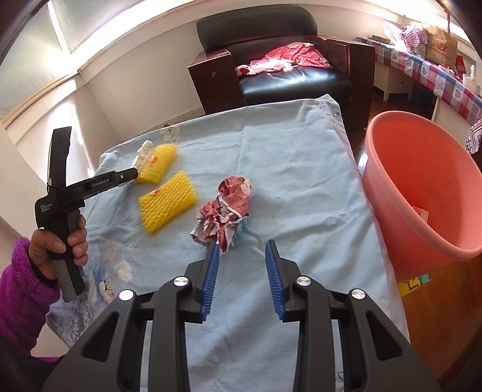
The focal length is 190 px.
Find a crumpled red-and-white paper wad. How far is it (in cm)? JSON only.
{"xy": [226, 211], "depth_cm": 17.1}
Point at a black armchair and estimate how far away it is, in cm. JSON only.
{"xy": [296, 86], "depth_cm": 68.7}
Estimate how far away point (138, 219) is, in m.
0.23
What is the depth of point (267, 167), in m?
0.23
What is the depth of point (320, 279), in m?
0.13
